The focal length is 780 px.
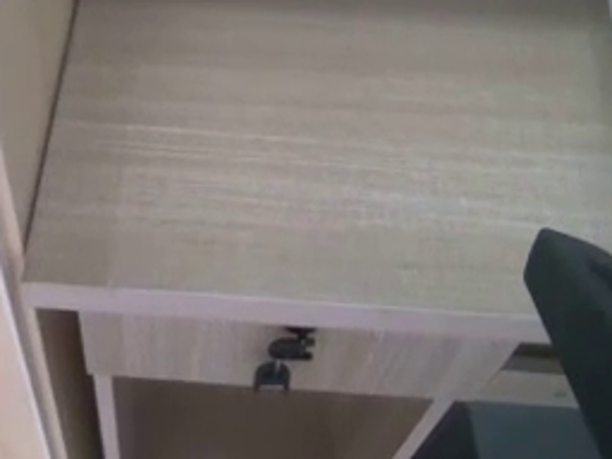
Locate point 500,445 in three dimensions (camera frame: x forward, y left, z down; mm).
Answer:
(1155, -260, 300)

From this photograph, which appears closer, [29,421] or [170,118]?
[170,118]

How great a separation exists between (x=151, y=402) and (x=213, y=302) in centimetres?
58.2

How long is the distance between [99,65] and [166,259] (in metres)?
0.16

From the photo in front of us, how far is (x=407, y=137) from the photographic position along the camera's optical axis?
0.54 meters

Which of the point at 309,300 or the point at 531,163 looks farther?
the point at 531,163

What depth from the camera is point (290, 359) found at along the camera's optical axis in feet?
1.61

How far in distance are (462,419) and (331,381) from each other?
0.68 m

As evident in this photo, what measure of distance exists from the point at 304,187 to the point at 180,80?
11.7 cm

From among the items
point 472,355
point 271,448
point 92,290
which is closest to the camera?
point 92,290

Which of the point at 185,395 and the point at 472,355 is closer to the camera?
the point at 472,355

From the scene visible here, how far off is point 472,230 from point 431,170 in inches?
1.89

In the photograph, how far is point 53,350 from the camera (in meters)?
0.52

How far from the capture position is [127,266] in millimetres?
436

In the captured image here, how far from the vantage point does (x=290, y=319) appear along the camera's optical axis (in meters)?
0.45

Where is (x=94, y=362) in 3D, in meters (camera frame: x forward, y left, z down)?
(0.520, 0.143, 0.089)

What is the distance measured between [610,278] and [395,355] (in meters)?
0.40

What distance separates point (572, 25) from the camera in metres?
0.64

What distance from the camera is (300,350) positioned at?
0.48 metres

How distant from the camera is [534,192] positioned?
52.4 cm

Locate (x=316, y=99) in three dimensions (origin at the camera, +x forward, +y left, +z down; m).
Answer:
(0.543, -0.003, -0.084)

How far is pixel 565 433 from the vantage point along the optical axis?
1.19 metres

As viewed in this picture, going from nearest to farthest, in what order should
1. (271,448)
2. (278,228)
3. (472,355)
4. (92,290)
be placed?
(92,290) → (278,228) → (472,355) → (271,448)
